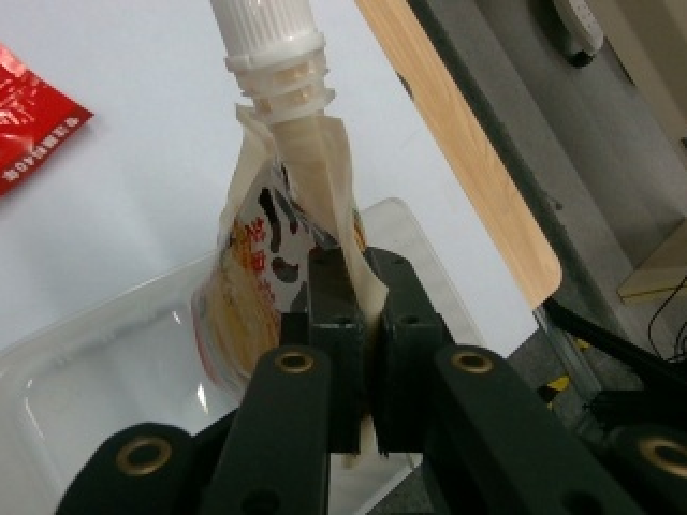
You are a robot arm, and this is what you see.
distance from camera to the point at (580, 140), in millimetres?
1596mm.
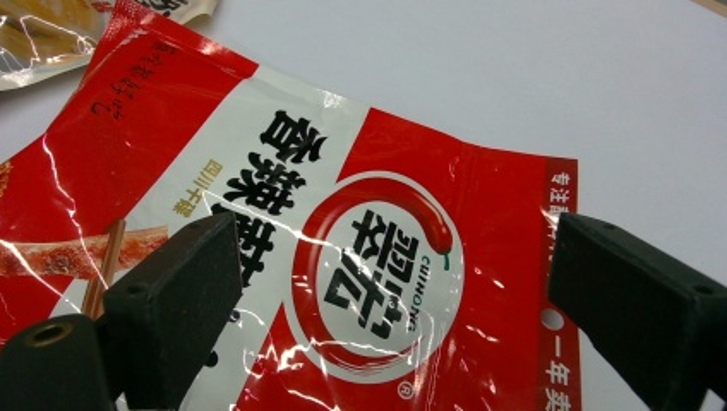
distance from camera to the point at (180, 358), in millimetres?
67mm.
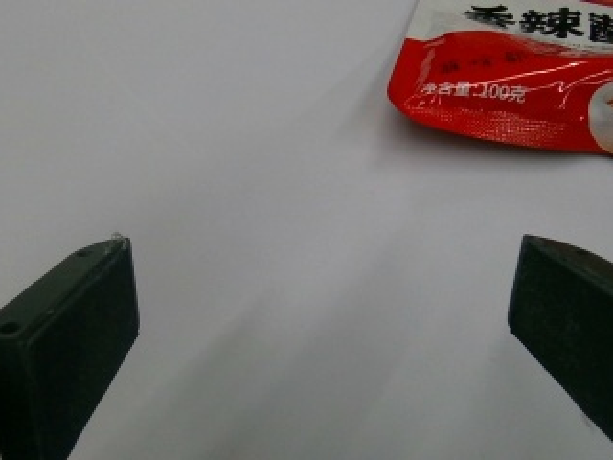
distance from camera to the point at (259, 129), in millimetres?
181mm.
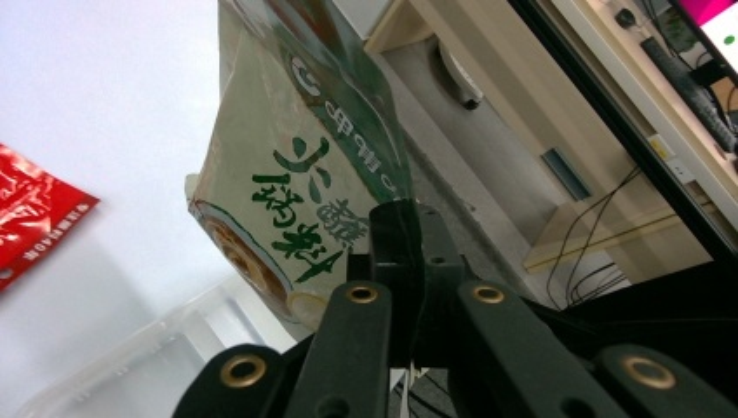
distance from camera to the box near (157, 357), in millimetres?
296mm.
